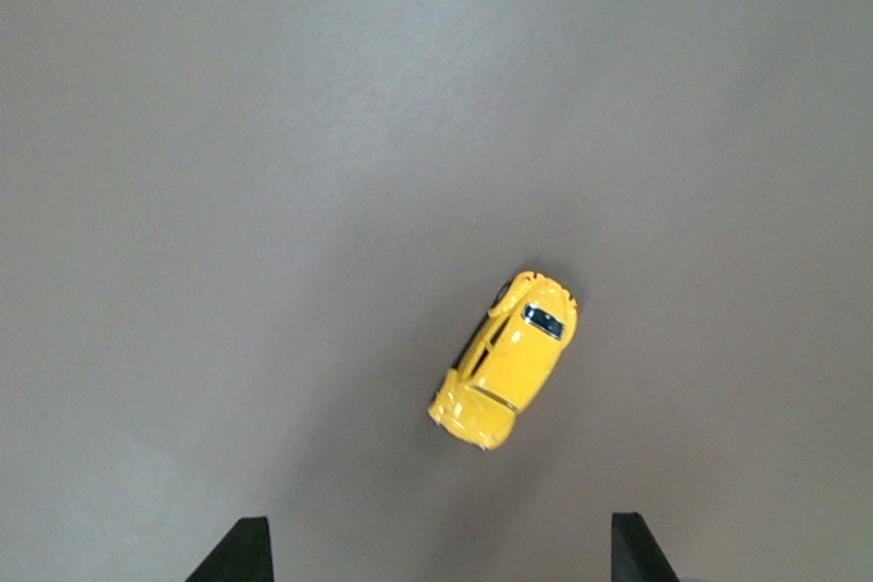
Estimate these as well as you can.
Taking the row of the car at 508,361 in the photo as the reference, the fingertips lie below it.
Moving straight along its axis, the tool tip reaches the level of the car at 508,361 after 15.5 centimetres.
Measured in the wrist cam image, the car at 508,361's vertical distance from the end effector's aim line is 1.4 centimetres up.
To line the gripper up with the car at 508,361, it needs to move 2.7 centimetres right.
